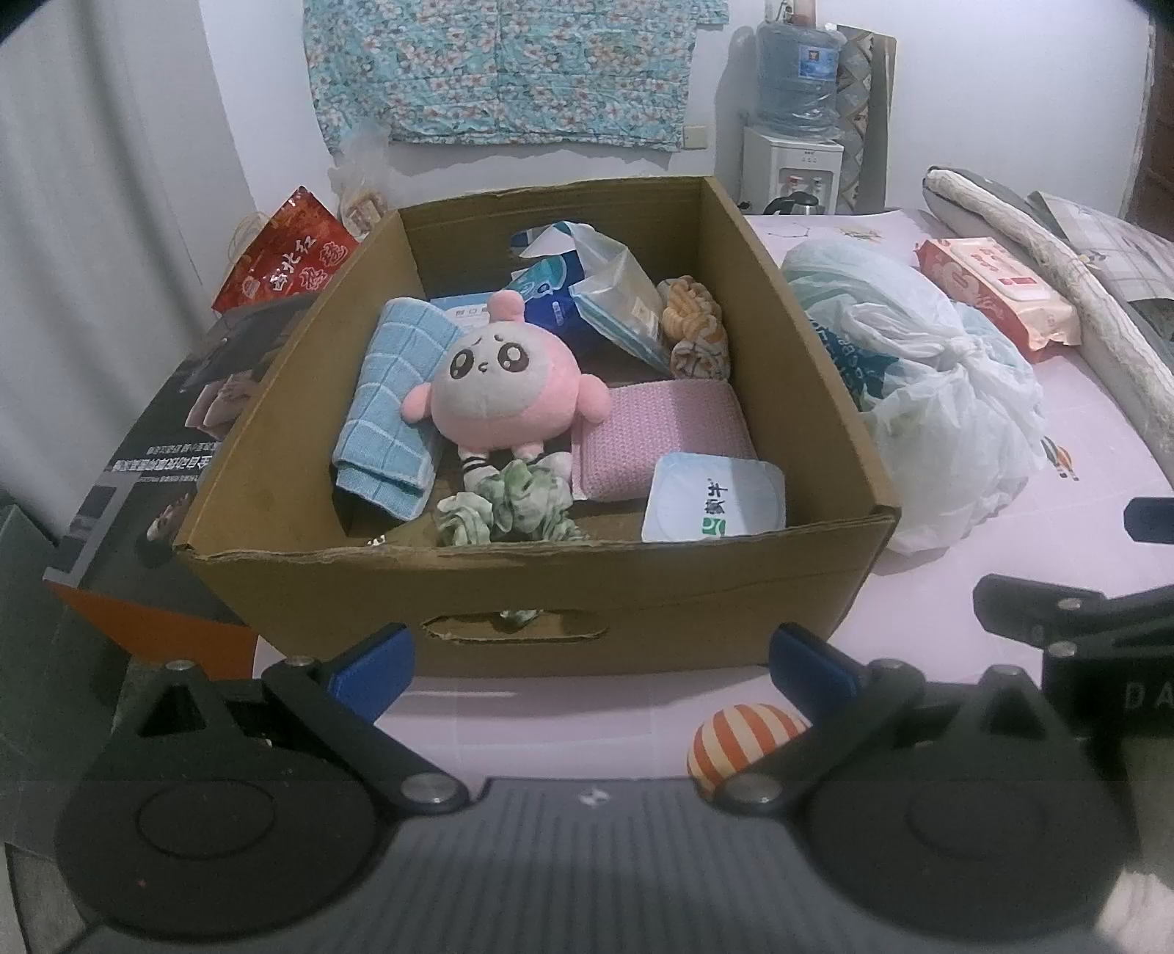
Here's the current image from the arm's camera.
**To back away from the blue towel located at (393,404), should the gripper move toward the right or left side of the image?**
Right

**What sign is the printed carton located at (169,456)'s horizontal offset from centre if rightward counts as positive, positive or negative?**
Negative

